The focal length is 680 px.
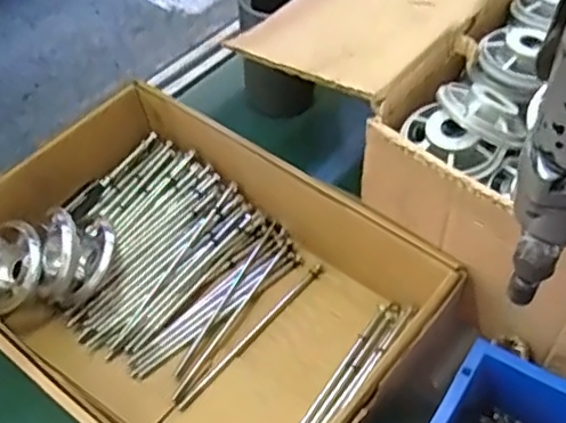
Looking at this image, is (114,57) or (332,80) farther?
(114,57)

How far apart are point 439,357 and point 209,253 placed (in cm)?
22.4

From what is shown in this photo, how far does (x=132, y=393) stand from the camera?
536 millimetres

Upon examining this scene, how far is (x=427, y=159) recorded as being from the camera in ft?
1.550

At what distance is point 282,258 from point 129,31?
43.5 centimetres

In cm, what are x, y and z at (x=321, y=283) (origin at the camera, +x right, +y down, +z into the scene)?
(3.5, 6.6, 61.1)

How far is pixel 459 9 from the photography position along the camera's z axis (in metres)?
0.572

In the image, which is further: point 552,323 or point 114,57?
point 114,57

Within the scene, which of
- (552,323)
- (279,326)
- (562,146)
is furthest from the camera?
(279,326)

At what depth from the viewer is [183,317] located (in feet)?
1.896

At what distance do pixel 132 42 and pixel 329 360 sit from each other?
0.520m

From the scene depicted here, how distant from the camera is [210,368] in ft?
1.818

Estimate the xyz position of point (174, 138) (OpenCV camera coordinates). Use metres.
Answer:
(-0.106, -0.071, 0.669)

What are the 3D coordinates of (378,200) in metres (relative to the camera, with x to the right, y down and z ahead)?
(0.076, -0.009, 0.542)

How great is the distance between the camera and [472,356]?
48.4 cm

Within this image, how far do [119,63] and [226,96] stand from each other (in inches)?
6.41

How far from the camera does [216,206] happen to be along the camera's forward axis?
63.9cm

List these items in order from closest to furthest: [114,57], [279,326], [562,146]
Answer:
[562,146]
[279,326]
[114,57]

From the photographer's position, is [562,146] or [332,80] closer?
[562,146]

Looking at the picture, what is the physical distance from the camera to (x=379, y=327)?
0.570 meters

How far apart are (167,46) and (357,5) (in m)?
0.341

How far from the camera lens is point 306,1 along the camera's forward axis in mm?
646

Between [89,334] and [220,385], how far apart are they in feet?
0.397
